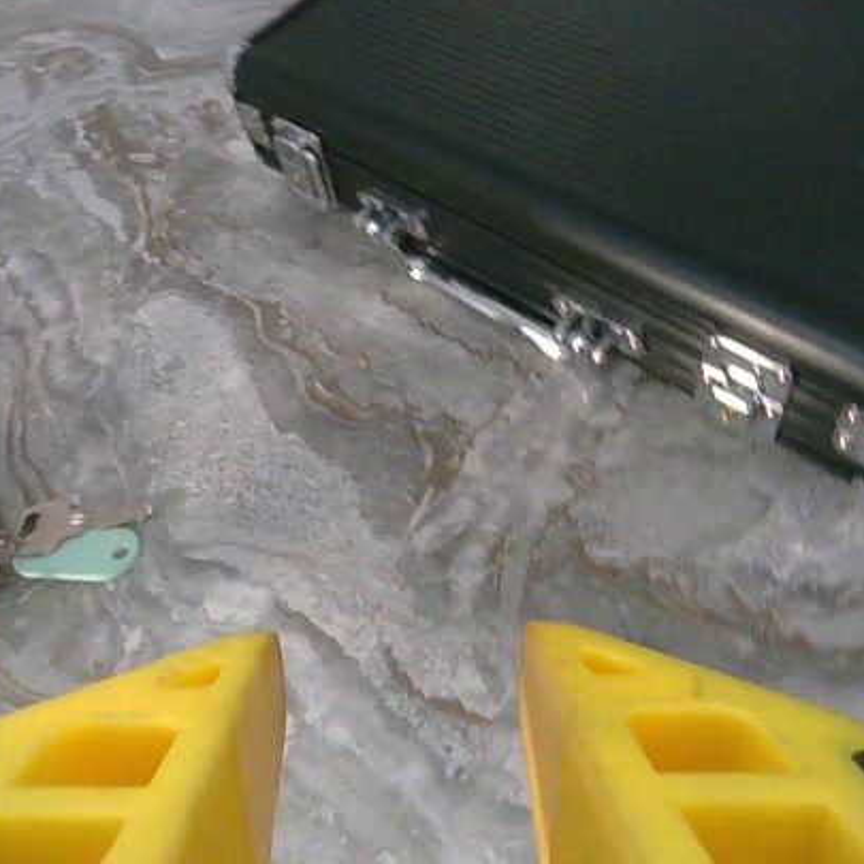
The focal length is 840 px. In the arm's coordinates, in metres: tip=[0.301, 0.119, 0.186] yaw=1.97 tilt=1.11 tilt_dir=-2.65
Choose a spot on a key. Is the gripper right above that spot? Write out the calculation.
Key: at (56, 521)
Where the gripper would land: (525, 856)
Gap right in the image ≈ -0.164 m
Gap up in the image ≈ 0.116 m
Image right, in the arm's axes = (cos(yaw), sin(yaw)) = (cos(1.97), sin(1.97)) = (-0.389, 0.921)
Image up, in the arm's axes = (-sin(yaw), cos(yaw)) = (-0.921, -0.389)
Move = gap right × image right + gap up × image up = -0.164 × (-0.389, 0.921) + 0.116 × (-0.921, -0.389) = (-0.043, -0.196) m
Target = tip + move = (0.301, 0.119) + (-0.043, -0.196) = (0.258, -0.077) m
Length of the move = √((-0.043)² + (-0.196)²) = 0.201 m
Lined up (within 0.02 m)? 0.201 ≥ 0.02, so no
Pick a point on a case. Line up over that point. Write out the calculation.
Case: at (734, 139)
Where the gripper would land: (525, 856)
Gap right in the image ≈ 0.095 m
Gap up in the image ≈ 0.188 m
Image right, in the arm's axes = (cos(yaw), sin(yaw)) = (cos(1.97), sin(1.97)) = (-0.389, 0.921)
Image up, in the arm's axes = (-sin(yaw), cos(yaw)) = (-0.921, -0.389)
Move = gap right × image right + gap up × image up = 0.095 × (-0.389, 0.921) + 0.188 × (-0.921, -0.389) = (-0.210, 0.014) m
Target = tip + move = (0.301, 0.119) + (-0.210, 0.014) = (0.091, 0.133) m
Length of the move = √((-0.210)² + 0.014²) = 0.210 m
Already lined up (within 0.02 m)? 0.210 ≥ 0.02, so no
